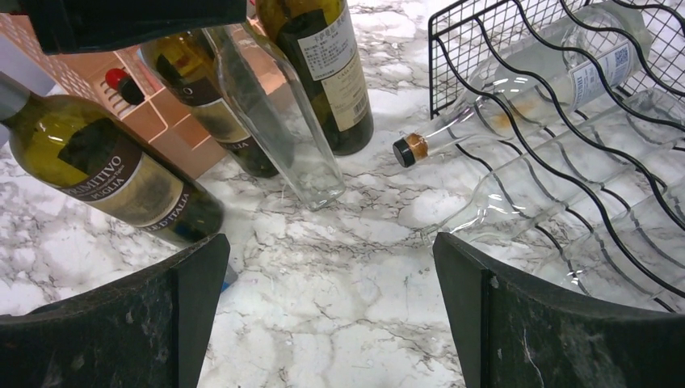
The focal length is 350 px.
For alignment with the labelled bottle @ (77,149), the direction of travel is left.
With respect to the gripper tips, the lateral displacement of the marble is 0.8 cm left.
Along the tool axis, the marble sits beyond the tool tip by 4.9 cm.
